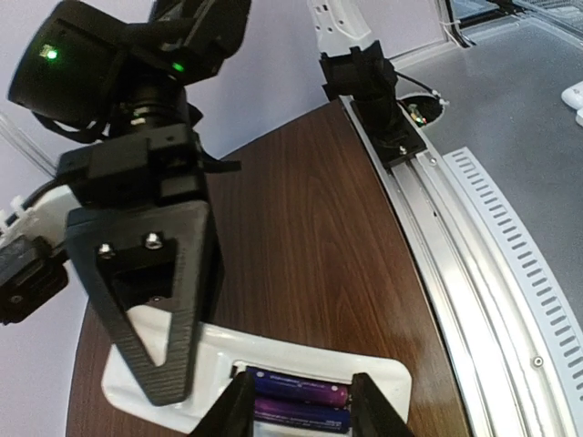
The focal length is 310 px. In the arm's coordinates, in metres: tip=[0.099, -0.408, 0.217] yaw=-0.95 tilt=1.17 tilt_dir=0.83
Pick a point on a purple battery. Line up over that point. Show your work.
Purple battery: at (271, 384)
Going straight down, the gripper lands at: (322, 393)
Offset right in the image ≈ -0.015 m
Offset up in the image ≈ 0.002 m
Image right, in the arm's axes = (cos(yaw), sin(yaw)) = (cos(-0.95), sin(-0.95)) = (0.582, -0.813)
Image up, in the arm's axes = (-sin(yaw), cos(yaw)) = (0.813, 0.582)
Move = offset right × image right + offset up × image up = -0.015 × (0.582, -0.813) + 0.002 × (0.813, 0.582) = (-0.007, 0.013) m
Goal = tip + move = (0.099, -0.408) + (-0.007, 0.013) = (0.092, -0.395) m
Distance to move = √((-0.007)² + 0.013²) = 0.015 m
Lined up already (within 0.02 m)? 0.015 < 0.02, so yes
